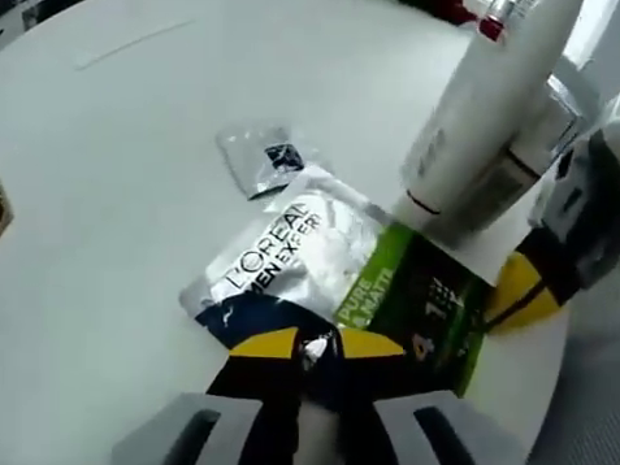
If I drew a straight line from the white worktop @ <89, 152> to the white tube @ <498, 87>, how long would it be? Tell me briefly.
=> Best guess: 25.2 cm.
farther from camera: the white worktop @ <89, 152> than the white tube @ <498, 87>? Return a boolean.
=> True
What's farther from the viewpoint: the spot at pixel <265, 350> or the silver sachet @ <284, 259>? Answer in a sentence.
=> That would be the silver sachet @ <284, 259>.
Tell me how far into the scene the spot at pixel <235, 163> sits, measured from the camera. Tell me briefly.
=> Roughly 17.1 cm.
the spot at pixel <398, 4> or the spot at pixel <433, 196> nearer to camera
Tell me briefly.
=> The spot at pixel <433, 196>, by the look of it.
